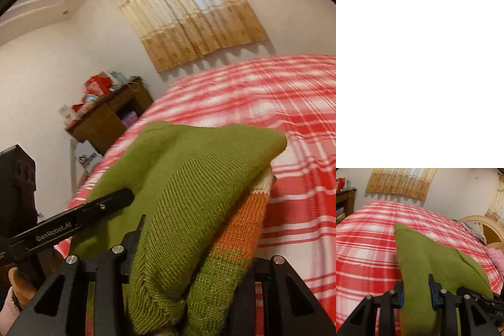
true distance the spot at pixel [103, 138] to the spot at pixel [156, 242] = 1.7 m.
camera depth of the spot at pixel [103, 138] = 1.6 m.
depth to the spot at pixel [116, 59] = 1.9 m.
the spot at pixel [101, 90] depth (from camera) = 1.8 m.
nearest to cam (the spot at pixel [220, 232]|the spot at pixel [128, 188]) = The spot at pixel [220, 232].
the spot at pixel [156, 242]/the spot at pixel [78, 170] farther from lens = The spot at pixel [78, 170].
